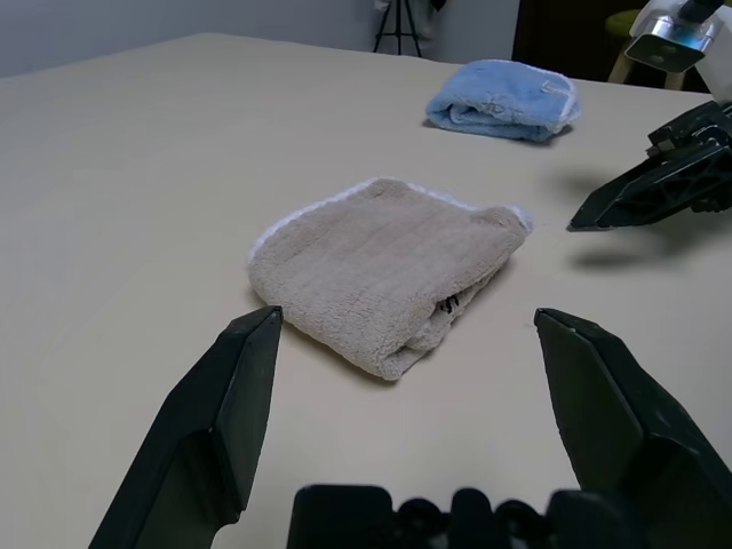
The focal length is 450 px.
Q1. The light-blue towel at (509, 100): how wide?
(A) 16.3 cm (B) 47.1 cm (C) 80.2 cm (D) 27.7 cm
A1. (A)

